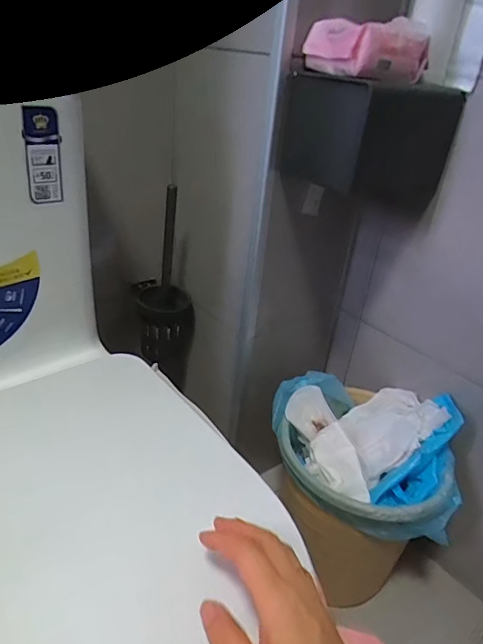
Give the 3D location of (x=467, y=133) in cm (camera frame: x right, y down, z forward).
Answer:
(31.1, -26.0, 63.8)

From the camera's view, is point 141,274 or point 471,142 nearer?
point 471,142

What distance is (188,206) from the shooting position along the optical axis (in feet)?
2.575

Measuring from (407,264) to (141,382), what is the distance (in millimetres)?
482

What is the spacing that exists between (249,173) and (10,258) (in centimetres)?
33.1

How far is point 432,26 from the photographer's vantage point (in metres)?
0.605

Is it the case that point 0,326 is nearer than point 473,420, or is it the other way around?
point 0,326

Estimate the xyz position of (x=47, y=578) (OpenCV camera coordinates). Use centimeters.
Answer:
(-22.2, 29.3, 52.7)

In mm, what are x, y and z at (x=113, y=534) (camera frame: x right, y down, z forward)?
(-158, 262, 568)

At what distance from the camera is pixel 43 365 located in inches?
23.59

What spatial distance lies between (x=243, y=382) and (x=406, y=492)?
306 millimetres

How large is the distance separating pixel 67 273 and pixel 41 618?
0.393 meters

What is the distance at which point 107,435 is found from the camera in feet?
1.983

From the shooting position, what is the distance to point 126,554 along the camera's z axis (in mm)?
562

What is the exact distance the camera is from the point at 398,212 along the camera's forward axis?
29.85 inches

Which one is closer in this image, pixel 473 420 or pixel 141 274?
pixel 473 420

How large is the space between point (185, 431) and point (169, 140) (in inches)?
18.34

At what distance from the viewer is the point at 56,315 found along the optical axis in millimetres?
590

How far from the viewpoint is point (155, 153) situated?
2.511 ft

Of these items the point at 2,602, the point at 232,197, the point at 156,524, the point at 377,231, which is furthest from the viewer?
the point at 377,231

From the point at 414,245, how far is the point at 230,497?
1.610ft

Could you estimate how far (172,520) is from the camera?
582 millimetres

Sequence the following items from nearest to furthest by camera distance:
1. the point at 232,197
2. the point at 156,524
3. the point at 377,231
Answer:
the point at 156,524
the point at 232,197
the point at 377,231
